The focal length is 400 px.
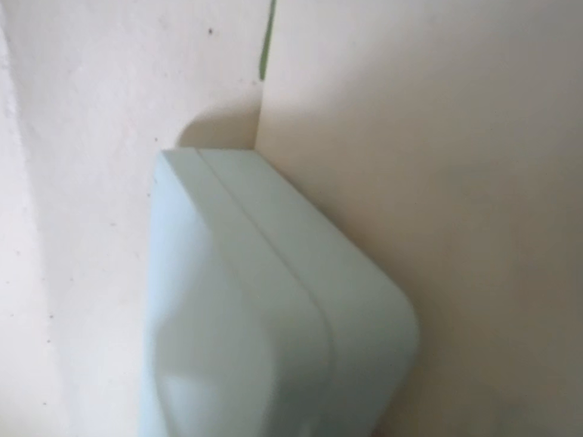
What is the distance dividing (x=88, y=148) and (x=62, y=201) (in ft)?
0.071

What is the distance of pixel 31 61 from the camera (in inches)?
3.87

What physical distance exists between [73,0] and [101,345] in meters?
0.114

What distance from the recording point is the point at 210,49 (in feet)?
0.329

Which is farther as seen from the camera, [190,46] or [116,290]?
[116,290]

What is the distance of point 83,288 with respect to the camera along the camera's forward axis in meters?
0.134

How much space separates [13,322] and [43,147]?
0.081m

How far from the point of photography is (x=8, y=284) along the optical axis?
0.136 meters

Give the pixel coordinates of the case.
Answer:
(269, 293)

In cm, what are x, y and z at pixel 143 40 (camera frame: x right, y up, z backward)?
(-3.8, 4.2, -9.8)

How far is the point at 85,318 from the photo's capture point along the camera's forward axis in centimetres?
14.1

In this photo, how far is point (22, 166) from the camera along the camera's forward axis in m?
0.112

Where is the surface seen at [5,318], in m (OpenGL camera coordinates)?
(-0.119, -0.039, -0.145)

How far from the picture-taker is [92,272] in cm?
13.0

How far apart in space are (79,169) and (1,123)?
0.026 meters

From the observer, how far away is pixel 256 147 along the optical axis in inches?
4.40

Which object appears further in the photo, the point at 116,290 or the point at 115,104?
the point at 116,290
